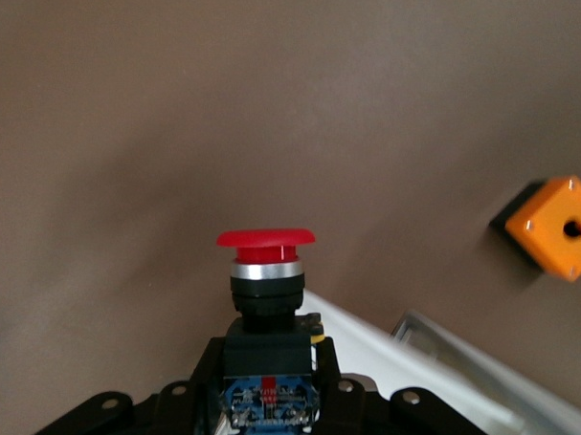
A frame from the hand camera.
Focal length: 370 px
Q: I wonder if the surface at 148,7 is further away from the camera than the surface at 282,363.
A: yep
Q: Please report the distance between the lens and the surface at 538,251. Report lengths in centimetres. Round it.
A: Looking through the camera, the surface at 538,251 is about 37 cm away.
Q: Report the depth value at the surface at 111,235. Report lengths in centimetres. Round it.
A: The depth of the surface at 111,235 is 42 cm.
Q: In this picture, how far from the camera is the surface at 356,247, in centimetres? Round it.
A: Looking through the camera, the surface at 356,247 is about 42 cm away.
